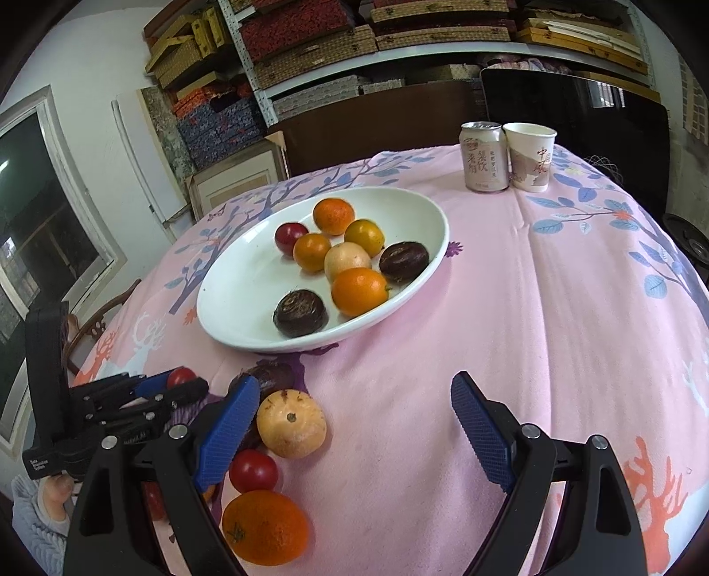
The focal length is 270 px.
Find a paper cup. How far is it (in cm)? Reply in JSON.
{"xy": [530, 142], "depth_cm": 23.5}
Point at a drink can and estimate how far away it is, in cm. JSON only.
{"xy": [483, 141], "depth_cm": 26.5}
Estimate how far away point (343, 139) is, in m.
0.997
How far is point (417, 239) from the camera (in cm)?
25.2
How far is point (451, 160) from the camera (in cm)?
41.6
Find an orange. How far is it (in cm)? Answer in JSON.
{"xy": [360, 290], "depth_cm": 18.3}
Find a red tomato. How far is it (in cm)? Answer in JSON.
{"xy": [252, 471], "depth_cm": 12.2}
